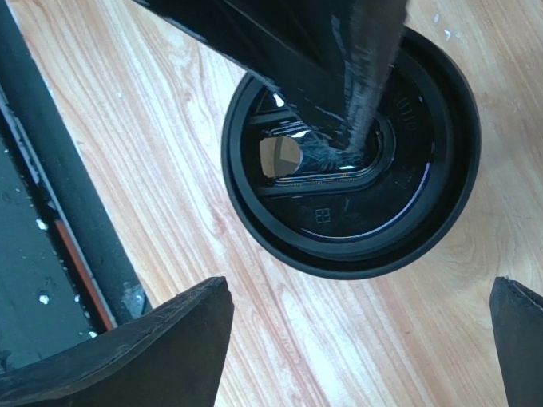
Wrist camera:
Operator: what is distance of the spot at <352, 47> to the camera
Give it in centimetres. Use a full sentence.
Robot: The camera depth at the spot at <352, 47> is 9.5cm.
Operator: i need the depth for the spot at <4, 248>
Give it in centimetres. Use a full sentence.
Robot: From the viewpoint of this photo, the spot at <4, 248> is 33.4cm away.
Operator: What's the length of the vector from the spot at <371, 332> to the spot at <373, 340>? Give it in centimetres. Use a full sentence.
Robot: As the crow flies, the spot at <371, 332> to the spot at <373, 340> is 0.4cm.
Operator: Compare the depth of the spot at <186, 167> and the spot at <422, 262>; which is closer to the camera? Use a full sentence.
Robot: In the comparison between the spot at <186, 167> and the spot at <422, 262>, the closer to the camera is the spot at <422, 262>.
